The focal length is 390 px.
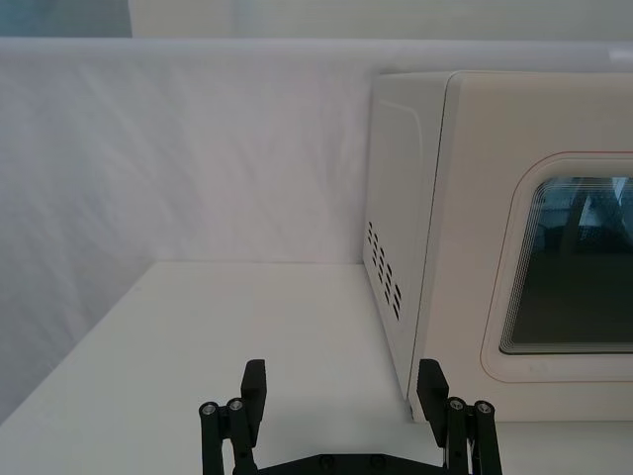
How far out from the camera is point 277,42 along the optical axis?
1.514 ft

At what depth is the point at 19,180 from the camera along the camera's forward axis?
0.52m

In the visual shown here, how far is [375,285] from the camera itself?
0.45 metres

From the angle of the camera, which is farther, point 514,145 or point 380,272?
point 380,272

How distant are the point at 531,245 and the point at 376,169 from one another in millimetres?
237

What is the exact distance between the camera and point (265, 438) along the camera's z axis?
0.28 metres

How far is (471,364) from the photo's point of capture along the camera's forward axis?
26.3 centimetres

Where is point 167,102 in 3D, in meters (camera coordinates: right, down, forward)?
(-0.190, -0.169, 0.486)

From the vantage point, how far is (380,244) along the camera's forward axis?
1.350 feet

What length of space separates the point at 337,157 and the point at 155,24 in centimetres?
33.9

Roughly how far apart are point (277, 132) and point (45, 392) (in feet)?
1.19

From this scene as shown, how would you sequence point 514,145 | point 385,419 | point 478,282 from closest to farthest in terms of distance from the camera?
point 514,145, point 478,282, point 385,419

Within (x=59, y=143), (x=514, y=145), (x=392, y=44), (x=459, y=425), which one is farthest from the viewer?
(x=59, y=143)

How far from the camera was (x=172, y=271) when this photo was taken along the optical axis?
0.54m

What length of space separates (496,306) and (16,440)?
34.7cm

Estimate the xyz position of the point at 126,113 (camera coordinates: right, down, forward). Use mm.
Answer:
(-245, -157, 491)

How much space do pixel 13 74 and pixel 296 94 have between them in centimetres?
34.4

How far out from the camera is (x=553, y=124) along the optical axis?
0.20 meters

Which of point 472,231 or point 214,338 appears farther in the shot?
point 214,338

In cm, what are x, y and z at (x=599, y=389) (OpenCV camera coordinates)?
(19.9, 10.8, 27.6)

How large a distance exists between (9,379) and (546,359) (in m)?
0.81

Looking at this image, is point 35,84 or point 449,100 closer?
point 449,100

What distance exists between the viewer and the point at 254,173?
52.3 cm
